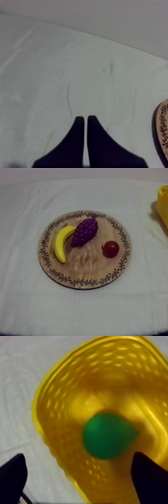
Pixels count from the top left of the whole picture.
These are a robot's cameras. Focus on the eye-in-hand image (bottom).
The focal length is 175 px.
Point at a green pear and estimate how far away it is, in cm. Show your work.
Location: (106, 435)
Edges: (89, 453), (124, 418)
Size in pixels = √((124 − 89)² + (453 − 418)²) = 49 px
True size ≈ 8.4 cm
Distance from the camera = focal length × true size / size in pixels = 175 × 8.4 / 49 = 30.0 cm
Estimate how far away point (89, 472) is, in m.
0.241
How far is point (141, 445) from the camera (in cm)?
28.2
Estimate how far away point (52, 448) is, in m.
0.206
